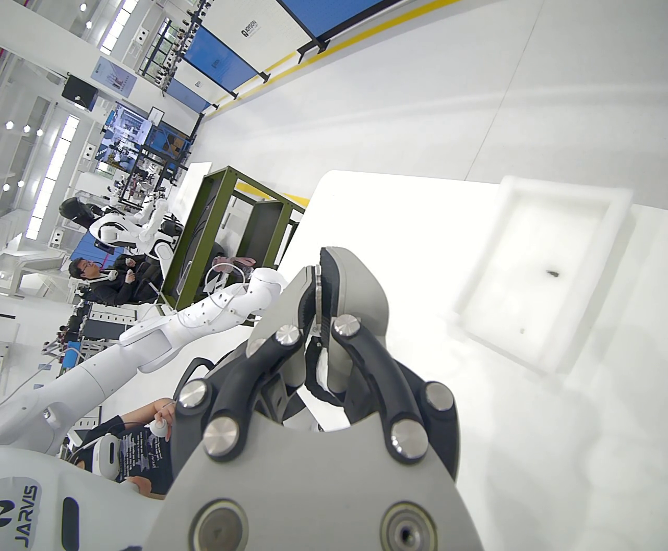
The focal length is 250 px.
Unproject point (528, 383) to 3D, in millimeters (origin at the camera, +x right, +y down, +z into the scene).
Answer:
(288, 167, 324)

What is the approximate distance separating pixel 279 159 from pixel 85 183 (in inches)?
191.75

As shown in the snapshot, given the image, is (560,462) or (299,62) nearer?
(560,462)

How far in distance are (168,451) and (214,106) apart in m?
6.01

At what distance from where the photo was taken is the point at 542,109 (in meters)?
0.94

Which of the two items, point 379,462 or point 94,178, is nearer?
point 379,462

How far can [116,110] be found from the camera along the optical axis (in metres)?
4.43

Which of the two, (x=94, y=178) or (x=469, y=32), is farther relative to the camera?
(x=94, y=178)

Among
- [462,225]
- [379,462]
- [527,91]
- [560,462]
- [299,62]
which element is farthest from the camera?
[299,62]

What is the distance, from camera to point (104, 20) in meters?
3.79

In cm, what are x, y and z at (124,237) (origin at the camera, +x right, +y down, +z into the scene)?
(-163.6, -21.8, 202.1)

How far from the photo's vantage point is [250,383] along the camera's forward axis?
0.223 ft

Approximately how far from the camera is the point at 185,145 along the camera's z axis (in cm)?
504.6

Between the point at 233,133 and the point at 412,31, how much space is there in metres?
2.97

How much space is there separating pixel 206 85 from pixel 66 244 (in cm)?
413.3

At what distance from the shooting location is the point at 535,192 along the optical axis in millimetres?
350

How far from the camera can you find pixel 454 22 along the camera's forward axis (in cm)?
140.6

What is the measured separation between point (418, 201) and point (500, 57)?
1275mm

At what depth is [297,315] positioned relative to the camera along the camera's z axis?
101 mm

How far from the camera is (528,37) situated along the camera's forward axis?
1.05 meters

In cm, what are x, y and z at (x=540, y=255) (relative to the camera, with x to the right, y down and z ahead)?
(32.3, -1.3, 34.7)

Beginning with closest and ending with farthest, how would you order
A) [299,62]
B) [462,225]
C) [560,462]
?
[560,462] < [462,225] < [299,62]

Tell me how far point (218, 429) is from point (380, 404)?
41mm
